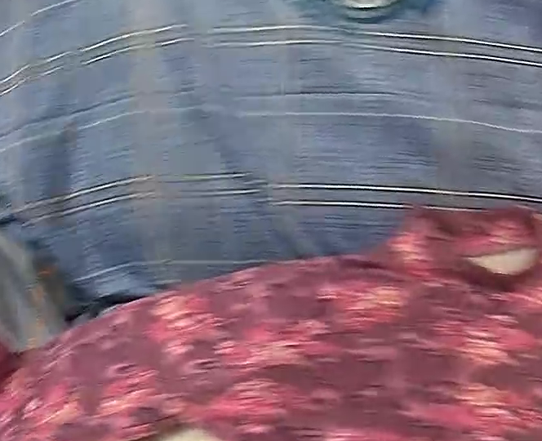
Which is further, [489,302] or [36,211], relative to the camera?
[36,211]

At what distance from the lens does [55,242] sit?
579mm

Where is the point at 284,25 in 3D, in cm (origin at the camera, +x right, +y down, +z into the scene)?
(0.6, -19.2, 47.1)

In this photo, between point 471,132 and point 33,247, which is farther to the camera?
point 33,247

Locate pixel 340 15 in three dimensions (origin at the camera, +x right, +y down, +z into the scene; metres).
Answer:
(0.057, -0.196, 0.447)

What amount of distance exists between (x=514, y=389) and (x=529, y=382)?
0.013 metres

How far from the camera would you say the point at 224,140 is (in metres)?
0.520

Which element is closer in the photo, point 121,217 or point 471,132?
point 471,132

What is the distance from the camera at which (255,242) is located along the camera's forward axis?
53.1 centimetres

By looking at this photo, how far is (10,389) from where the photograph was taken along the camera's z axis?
42.6 centimetres

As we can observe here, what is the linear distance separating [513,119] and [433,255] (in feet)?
0.465

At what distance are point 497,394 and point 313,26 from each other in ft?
1.187

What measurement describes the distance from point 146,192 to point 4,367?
24.2 centimetres

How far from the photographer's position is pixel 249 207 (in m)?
0.525

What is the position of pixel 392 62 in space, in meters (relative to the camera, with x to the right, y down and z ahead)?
(0.103, -0.148, 0.437)

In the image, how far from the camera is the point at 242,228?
534 millimetres

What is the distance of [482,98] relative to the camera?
16.10 inches

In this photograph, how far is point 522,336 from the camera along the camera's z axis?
334 mm

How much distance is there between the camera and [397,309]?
391 mm

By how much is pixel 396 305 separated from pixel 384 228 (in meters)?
0.098

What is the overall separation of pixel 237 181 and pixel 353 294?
181 millimetres
